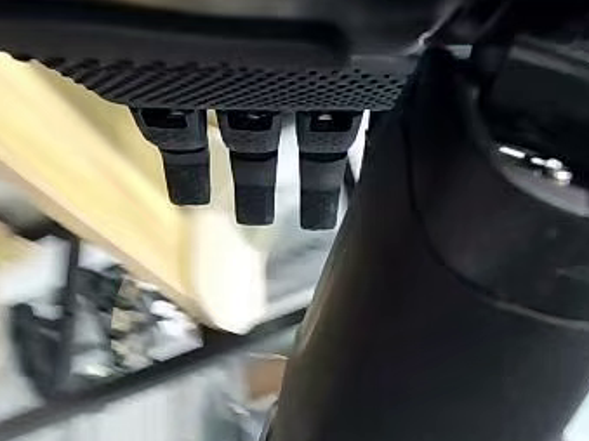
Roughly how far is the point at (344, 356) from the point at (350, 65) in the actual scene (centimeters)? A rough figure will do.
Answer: About 4 cm, straight-line.
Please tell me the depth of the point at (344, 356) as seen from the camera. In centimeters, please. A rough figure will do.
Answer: I'd say 7 cm.
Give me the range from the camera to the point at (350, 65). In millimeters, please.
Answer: The point at (350, 65) sits about 62 mm away.
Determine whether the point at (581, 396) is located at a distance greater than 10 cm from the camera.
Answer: No.
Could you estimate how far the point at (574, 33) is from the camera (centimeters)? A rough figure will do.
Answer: Somewhere near 5 cm.
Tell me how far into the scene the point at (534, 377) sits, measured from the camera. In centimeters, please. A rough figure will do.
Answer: The camera is 6 cm from the point at (534, 377).
